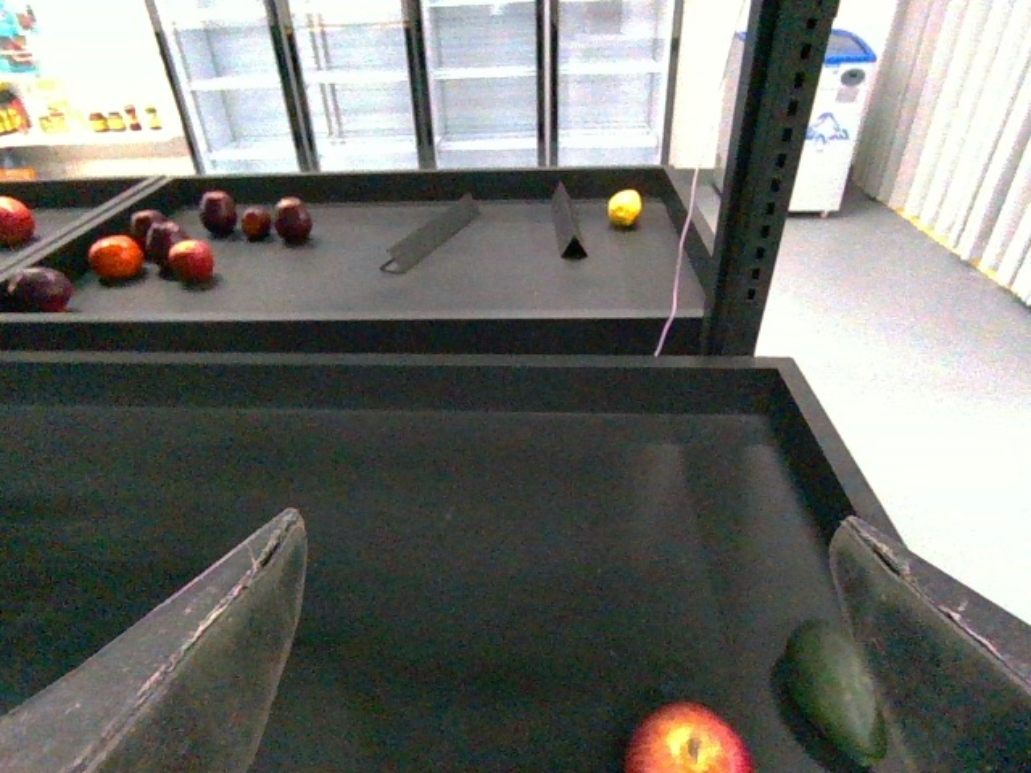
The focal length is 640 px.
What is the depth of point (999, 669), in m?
0.07
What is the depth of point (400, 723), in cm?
47.3
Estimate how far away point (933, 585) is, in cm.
8.1
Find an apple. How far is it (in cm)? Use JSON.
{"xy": [688, 746], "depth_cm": 40.5}
